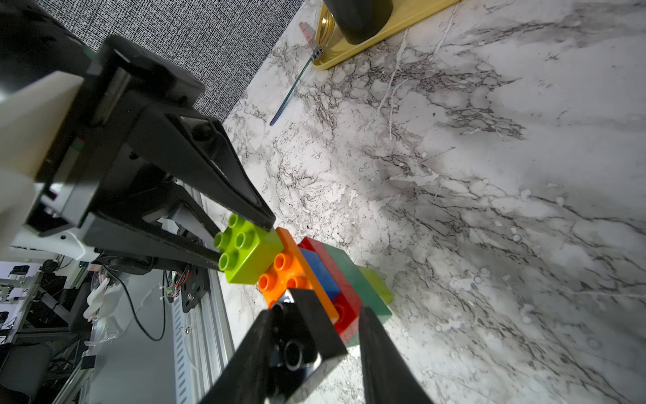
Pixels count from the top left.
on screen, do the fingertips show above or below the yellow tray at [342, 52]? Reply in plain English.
In the image, the fingertips are below the yellow tray at [342, 52].
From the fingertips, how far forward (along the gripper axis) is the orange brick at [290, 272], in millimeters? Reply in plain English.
The remaining forward travel before the fingers are even with the orange brick at [290, 272] is 35 mm.
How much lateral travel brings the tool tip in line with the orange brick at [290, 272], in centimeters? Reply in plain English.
The side offset from the fingertips to the orange brick at [290, 272] works out to 1.5 cm to the left.
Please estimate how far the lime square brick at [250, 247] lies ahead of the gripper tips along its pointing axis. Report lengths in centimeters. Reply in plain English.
The forward offset of the lime square brick at [250, 247] from the gripper's fingertips along the gripper's pointing direction is 3.9 cm.
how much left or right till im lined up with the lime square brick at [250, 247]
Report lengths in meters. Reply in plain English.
Centering the tool tip on the lime square brick at [250, 247] calls for a sideways translation of 0.038 m to the left.
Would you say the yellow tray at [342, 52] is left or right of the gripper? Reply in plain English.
The side of the gripper that the yellow tray at [342, 52] is on is the right.
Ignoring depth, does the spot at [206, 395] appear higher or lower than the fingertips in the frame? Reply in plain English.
The spot at [206, 395] is lower in the frame.
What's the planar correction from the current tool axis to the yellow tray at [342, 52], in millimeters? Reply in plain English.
To line the gripper up with the yellow tray at [342, 52] in its own frame, it should move 39 mm to the right and 117 mm up.
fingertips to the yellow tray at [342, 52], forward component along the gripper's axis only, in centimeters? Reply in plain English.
Only counting the approach direction, the yellow tray at [342, 52] is forward of the fingertip plane by 34.9 cm.
